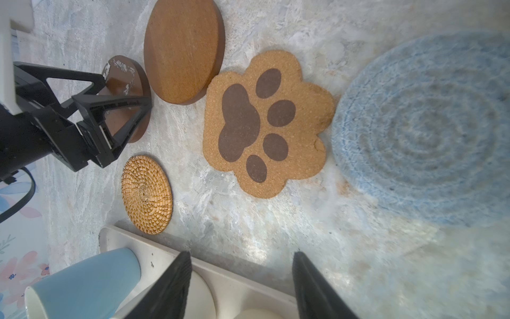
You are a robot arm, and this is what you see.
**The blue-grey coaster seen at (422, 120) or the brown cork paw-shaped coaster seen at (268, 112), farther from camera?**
brown cork paw-shaped coaster

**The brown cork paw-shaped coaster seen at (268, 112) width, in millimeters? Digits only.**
126

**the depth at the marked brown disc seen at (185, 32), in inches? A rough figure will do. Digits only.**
7

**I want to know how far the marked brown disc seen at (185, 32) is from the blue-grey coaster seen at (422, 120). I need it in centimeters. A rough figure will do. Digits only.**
21

